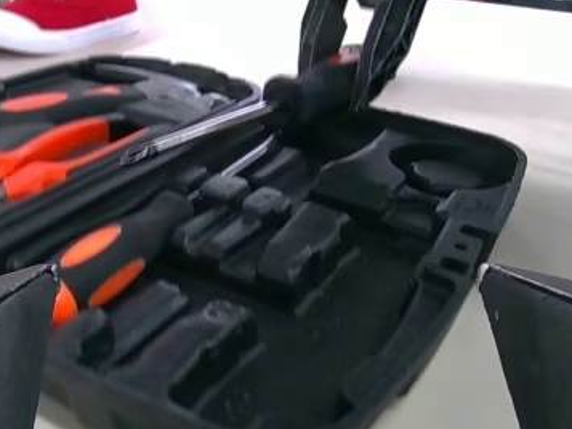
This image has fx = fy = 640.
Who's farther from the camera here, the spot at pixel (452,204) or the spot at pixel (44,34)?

The spot at pixel (44,34)

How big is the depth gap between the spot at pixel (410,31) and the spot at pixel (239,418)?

17.4 cm

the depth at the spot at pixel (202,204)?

26.1 cm

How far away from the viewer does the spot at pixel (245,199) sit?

25.9 cm

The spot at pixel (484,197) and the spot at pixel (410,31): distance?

11.4 cm

